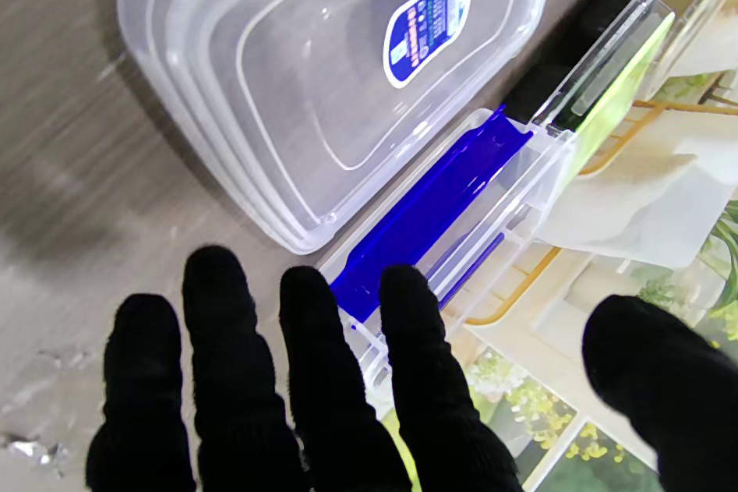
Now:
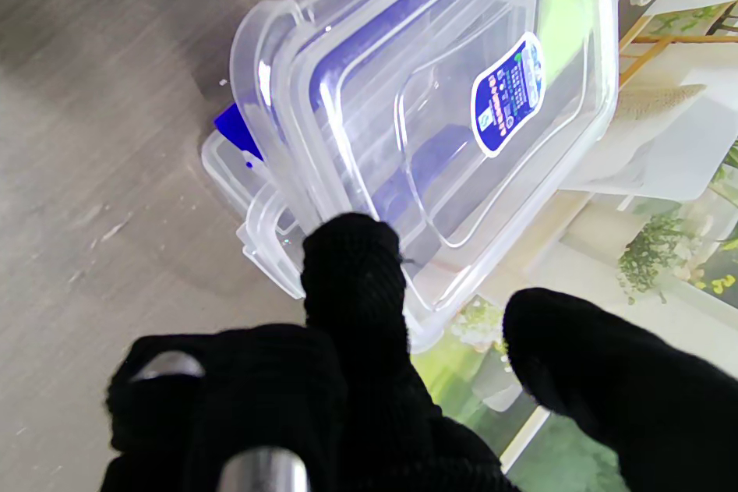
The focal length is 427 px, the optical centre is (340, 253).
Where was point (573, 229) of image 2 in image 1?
[576, 289]
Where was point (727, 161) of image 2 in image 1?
[714, 232]
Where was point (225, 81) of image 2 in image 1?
hidden
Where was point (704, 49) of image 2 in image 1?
[696, 118]
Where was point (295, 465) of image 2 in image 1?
out of view
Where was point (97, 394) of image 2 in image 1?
hidden
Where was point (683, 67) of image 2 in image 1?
[676, 135]
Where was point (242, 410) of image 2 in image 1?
on the gripper
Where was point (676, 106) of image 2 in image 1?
[669, 174]
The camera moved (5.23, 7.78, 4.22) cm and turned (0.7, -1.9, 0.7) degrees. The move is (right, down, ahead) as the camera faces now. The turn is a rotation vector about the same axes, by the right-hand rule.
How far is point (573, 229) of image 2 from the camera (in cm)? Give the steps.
Match in image 1: (576, 289)
Lens distortion: small
Without the rotation = (576, 289) rotated by (-0.7, 1.9, -0.7) degrees = (596, 292)
Parallax in y = 292 − 229 = 63 px
Pixels from centre = 292 − 253 = 39 px
Depth = (focal length × move down − pixels from centre × move ahead) ÷ parallax = (427 × 7.78 − 39 × 4.22) ÷ 63 = (3322.06 − 164.58) ÷ 63 = 3157.48 ÷ 63 = 50.1 cm
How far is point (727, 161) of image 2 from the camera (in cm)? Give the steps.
Match in image 1: (714, 232)
Lens distortion: small
Without the rotation = (714, 232) rotated by (-0.7, 1.9, -0.7) degrees = (739, 232)
Parallax in y = 232 − 161 = 71 px
Pixels from centre = 232 − 253 = -21 px
Depth = (focal length × move down − pixels from centre × move ahead) ÷ parallax = (427 × 7.78 − (-21) × 4.22) ÷ 71 = (3322.06 − (-88.62)) ÷ 71 = 3410.68 ÷ 71 = 48.0 cm
